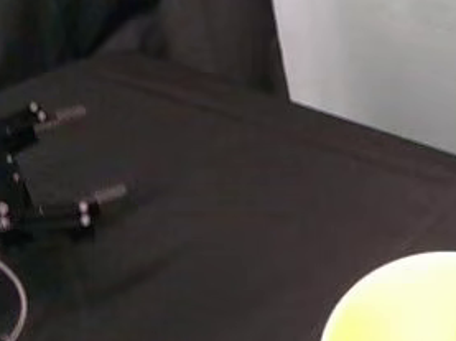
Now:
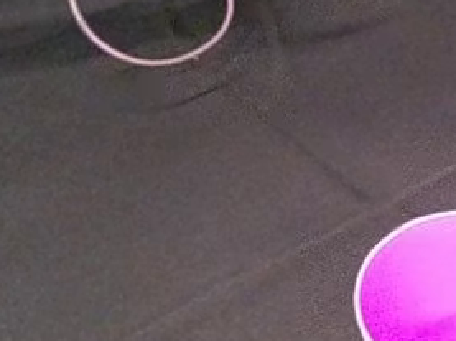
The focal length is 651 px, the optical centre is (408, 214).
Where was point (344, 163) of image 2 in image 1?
out of view
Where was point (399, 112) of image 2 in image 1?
out of view
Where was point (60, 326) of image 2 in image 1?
out of view
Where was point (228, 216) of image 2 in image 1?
out of view
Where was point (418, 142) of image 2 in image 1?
out of view
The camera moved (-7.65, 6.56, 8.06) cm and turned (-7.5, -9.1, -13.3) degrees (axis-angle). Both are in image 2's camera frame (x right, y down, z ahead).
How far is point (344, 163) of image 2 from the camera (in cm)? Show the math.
Match in image 1: out of view, so can't triangulate
Depth ≈ 34.0 cm
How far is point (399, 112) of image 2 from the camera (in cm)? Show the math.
Match in image 1: out of view, so can't triangulate
Depth ≈ 37.2 cm
